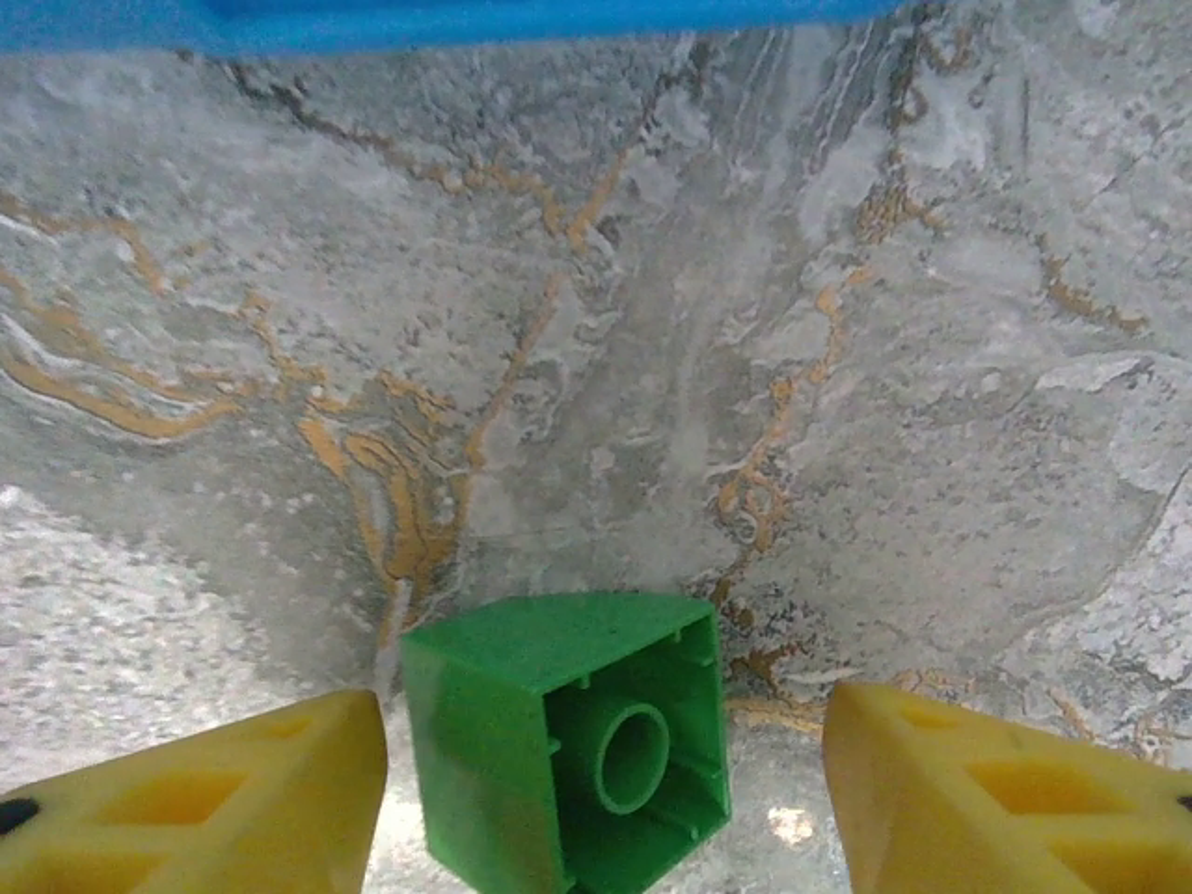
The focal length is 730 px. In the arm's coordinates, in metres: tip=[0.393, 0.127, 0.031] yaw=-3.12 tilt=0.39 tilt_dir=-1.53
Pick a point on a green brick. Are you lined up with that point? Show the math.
Green brick: pixel (559, 745)
Going straight down, the gripper lands at: (606, 723)
Gap right in the picture ≈ -0.005 m
Gap up in the picture ≈ 0.003 m
Picture right, in the arm's axes = (cos(yaw), sin(yaw)) = (cos(-3.12), sin(-3.12)) = (-1.000, -0.022)
Picture up, in the arm's axes = (-sin(yaw), cos(yaw)) = (0.022, -1.000)
Move = gap right * picture right + gap up * picture up = -0.005 * (-1.000, -0.022) + 0.003 * (0.022, -1.000) = (0.005, -0.003) m
Goal = tip + move = (0.393, 0.127) + (0.005, -0.003) = (0.398, 0.124) m
Distance to move = sqrt(0.005^2 + (-0.003)^2) = 0.006 m
Lined up (within 0.02 m)? 0.006 < 0.02, so yes
